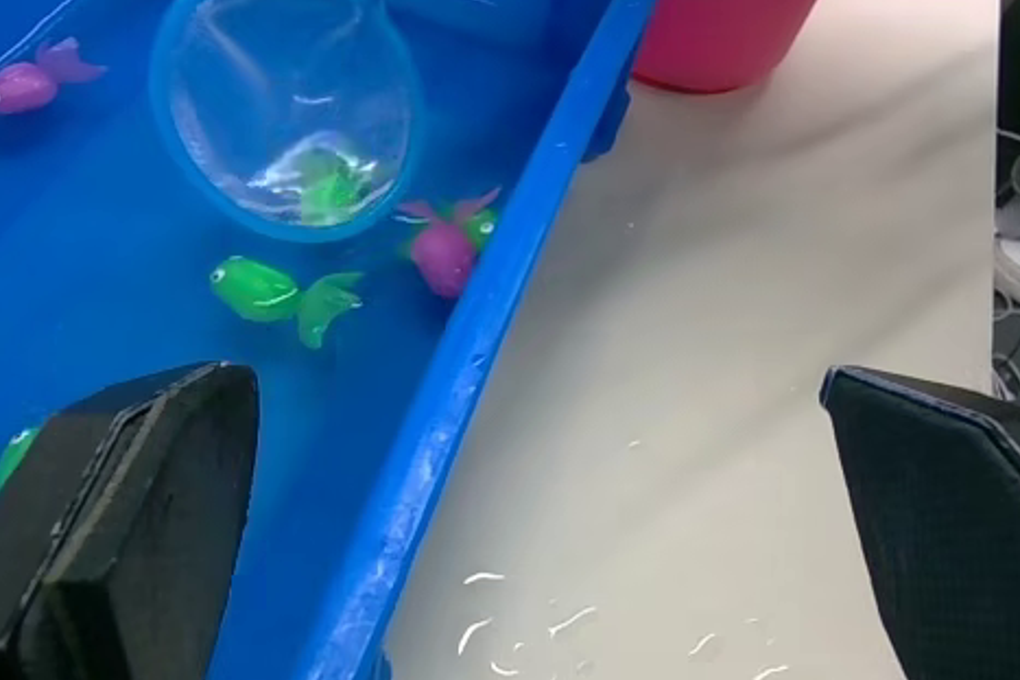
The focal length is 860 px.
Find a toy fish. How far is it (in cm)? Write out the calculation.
Pixel: (265, 294)
Edge pixels: (216, 294), (342, 312)
Span in pixels = √((342 − 216)² + (312 − 294)²) = 127 px
Real span ≈ 3.3 cm
Depth = focal length × real span / span in pixels = 860 × 3.3 / 127 = 22.3 cm
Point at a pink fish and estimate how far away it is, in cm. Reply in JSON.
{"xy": [22, 86], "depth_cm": 24.1}
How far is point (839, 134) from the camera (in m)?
0.351
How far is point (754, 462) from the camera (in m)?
0.248
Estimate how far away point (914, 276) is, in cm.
30.8
